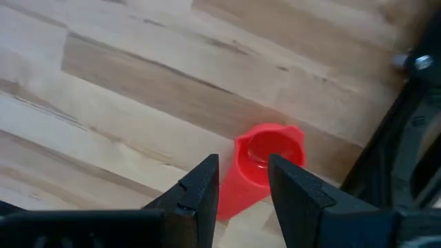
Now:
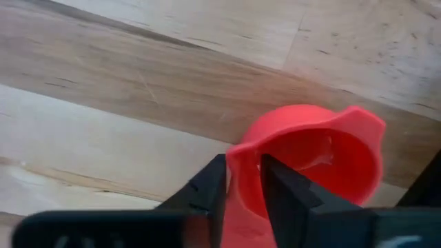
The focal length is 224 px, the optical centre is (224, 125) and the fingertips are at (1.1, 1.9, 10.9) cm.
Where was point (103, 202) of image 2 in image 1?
[163, 171]
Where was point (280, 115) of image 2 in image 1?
[260, 126]
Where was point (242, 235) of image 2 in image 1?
[237, 190]
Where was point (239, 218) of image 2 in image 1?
[237, 179]
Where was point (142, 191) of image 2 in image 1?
[187, 166]
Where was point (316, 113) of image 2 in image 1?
[275, 126]
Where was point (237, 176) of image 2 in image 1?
[237, 153]
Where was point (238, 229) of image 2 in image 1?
[236, 185]
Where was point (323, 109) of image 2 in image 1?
[279, 125]
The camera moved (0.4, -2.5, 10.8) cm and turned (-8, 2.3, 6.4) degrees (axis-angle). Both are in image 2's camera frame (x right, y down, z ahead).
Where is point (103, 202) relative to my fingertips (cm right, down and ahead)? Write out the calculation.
In image 1: (163, 171)
Lens distortion: small
Corrected for the turn = (163, 171) rotated by (8, -2.3, -6.4) degrees = (158, 146)
Disparity in y = 146 - 202 = -56 px
Pixels from centre = 146 - 125 = 21 px
Depth = (focal length * move down - pixels from centre * move ahead) / disparity = (224 * (-2.5) - 21 * 10.8) / (-56) = (-560 - 226.8) / (-56) = -786.8 / (-56) = 14.0 cm
Right of the camera = (x - centre x) * depth / focal length = (103 - 224) * 14.0 / 224 = -7.6 cm
Down from the camera = (y - centre y) * depth / focal length = (202 - 125) * 14.0 / 224 = 4.8 cm
Offset = (right, down, depth) - fingertips = (-7.6, 4.8, 14.0) - (1.1, 1.9, 10.9) = (-8.7, 2.9, 3.1) cm
Is that point where the fingertips would close? no
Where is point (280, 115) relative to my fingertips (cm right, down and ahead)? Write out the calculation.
In image 1: (260, 126)
Lens distortion: small, but the point shifts too little to triangulate reliably
Depth ≈ 10.2 cm
Right of the camera = (x - centre x) * depth / focal length = (280 - 224) * 10.2 / 224 = 2.5 cm
Down from the camera = (y - centre y) * depth / focal length = (115 - 125) * 10.2 / 224 = -0.5 cm
Offset = (right, down, depth) - fingertips = (2.5, -0.5, 10.2) - (1.1, 1.9, 10.9) = (1.4, -2.4, -0.7) cm
Is that point where the fingertips would close? no
